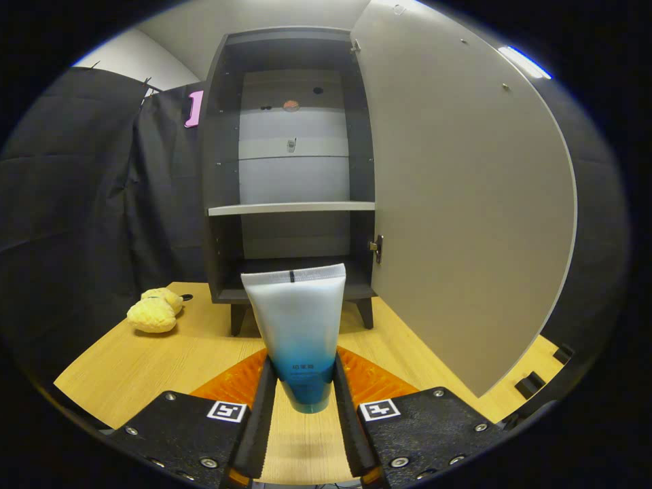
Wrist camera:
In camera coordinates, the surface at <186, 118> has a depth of 0.84 metres.
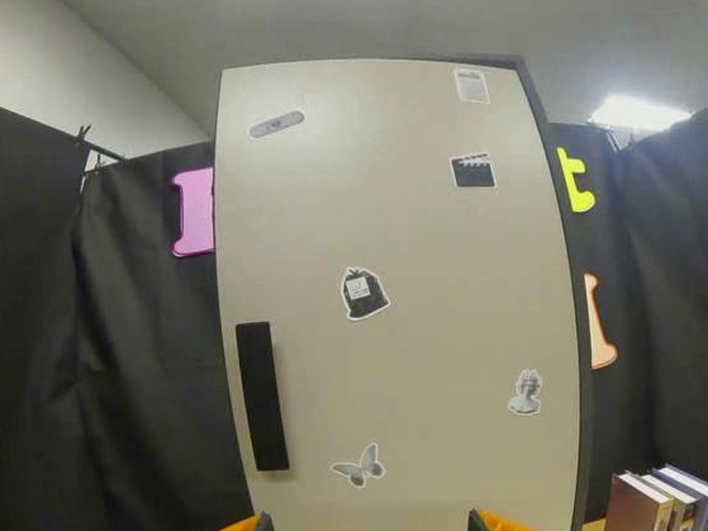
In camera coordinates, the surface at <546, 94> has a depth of 2.67 metres.
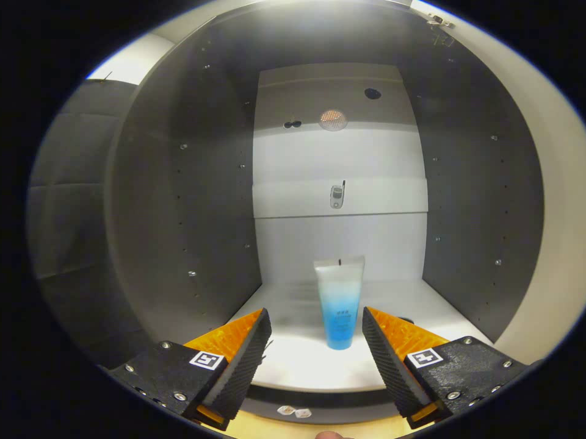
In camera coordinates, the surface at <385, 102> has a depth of 0.32 metres.
